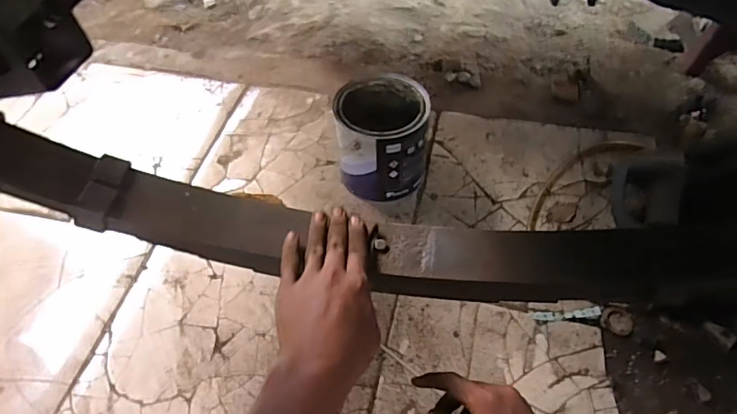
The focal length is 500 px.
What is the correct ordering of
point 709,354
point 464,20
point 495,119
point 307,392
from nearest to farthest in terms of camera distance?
1. point 307,392
2. point 709,354
3. point 495,119
4. point 464,20

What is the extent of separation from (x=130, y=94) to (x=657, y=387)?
3.449 feet

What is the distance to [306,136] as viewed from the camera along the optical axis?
0.935 metres

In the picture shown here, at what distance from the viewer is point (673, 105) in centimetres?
91.4

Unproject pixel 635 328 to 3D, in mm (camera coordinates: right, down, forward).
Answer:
(383, 174, 702)

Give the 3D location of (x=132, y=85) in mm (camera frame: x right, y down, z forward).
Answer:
(-479, -247, 1048)

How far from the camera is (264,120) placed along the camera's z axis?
3.167 feet

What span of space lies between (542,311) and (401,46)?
0.642 m

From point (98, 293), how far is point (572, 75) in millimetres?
923

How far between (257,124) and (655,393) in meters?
0.780

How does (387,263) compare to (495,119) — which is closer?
(387,263)

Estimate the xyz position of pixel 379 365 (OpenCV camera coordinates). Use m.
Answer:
(0.016, 0.217, 0.681)

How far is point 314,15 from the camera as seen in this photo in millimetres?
1149

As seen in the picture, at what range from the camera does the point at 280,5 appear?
1177 millimetres

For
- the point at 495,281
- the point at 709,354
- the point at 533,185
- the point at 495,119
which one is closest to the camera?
the point at 495,281

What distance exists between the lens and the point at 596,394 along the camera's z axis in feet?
2.117

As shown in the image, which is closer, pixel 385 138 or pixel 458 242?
pixel 458 242

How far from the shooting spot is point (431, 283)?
487mm

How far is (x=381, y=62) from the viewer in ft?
3.451

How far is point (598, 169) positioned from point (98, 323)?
0.831m

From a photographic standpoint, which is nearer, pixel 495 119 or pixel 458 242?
pixel 458 242

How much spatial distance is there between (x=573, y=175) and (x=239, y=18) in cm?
81.1

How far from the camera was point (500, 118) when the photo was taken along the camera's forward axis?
3.109 feet
